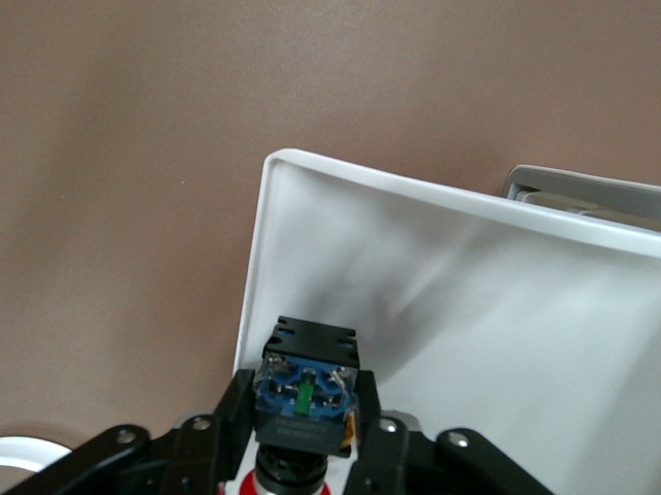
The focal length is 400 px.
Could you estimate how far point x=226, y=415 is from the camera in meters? 0.125m
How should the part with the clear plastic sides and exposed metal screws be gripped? Gently, by its solid black body.
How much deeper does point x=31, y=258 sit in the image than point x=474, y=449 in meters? 0.203m
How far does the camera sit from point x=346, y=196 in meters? 0.161m
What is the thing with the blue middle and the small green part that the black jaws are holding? It looks like an electrical push-button switch, seen from its contact-block end.
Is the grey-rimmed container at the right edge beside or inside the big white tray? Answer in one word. Beside
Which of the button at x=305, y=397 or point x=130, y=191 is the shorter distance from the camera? the button at x=305, y=397
